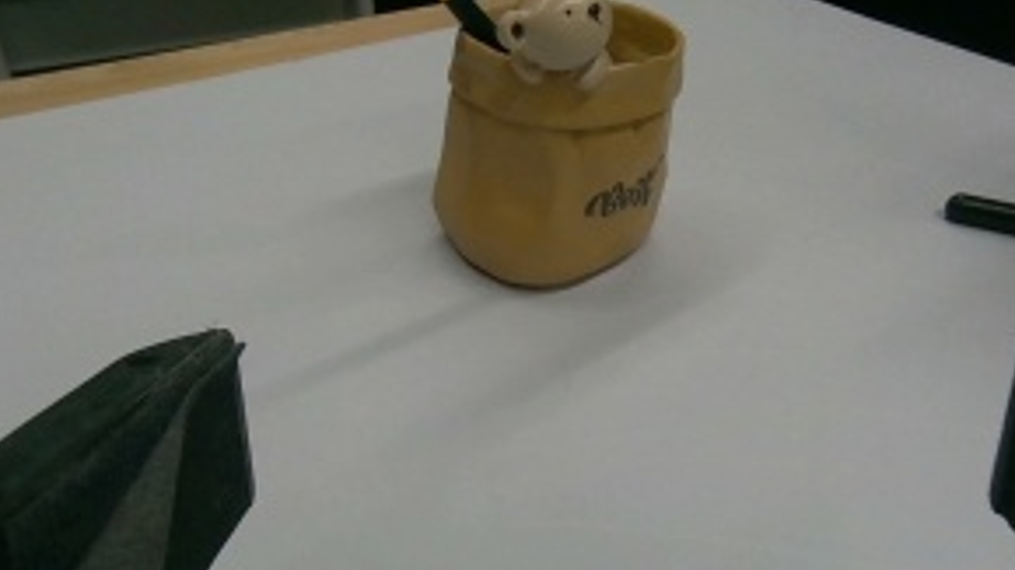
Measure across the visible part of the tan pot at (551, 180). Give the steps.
Physical size ~ 7.5 cm
Edge pixels: (446, 128), (665, 156)
Size in the image = sqrt((665 - 446)**2 + (156 - 128)**2) = 221 px
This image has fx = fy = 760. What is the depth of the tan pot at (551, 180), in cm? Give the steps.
Depth = focal length * physical size / size in the image = 760 * 7.5 / 221 = 25.8 cm
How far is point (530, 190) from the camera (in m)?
0.243
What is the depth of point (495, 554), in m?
0.183
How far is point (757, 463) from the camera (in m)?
0.213
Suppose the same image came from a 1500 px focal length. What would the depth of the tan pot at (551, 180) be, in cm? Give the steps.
Depth = focal length * physical size / size in the image = 1500 * 7.5 / 221 = 50.9 cm
